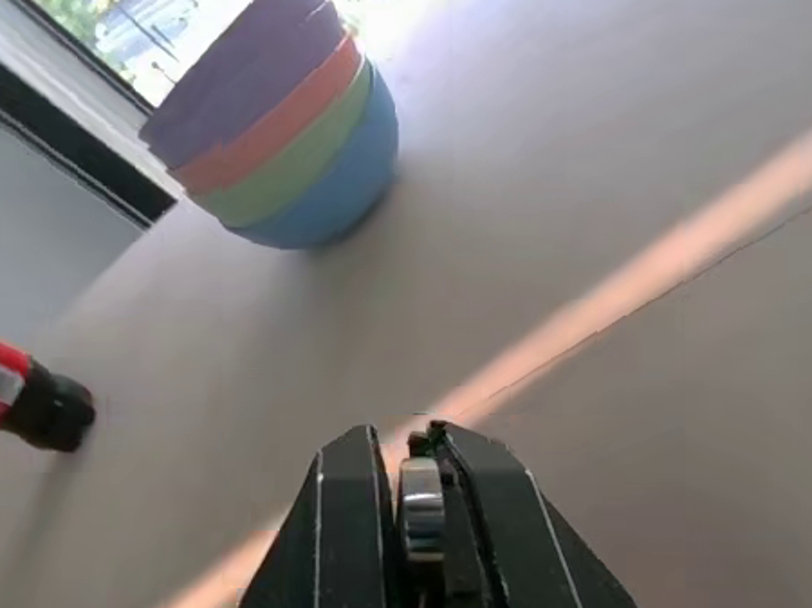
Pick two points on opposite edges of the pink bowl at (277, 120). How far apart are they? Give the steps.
Physical span ≈ 12.2 cm
Edge pixels: (188, 190), (360, 56)
Apparent span = √((360 − 188)² + (190 − 56)²) = 218 px
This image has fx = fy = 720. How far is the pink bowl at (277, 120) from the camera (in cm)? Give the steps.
Distance from the camera = focal length × physical span / apparent span = 720 × 12.2 / 218 = 40.3 cm
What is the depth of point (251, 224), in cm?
41.3
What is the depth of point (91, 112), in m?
0.870
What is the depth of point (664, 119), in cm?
32.1
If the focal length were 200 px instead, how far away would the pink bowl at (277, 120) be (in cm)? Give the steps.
Distance from the camera = focal length × physical span / apparent span = 200 × 12.2 / 218 = 11.2 cm
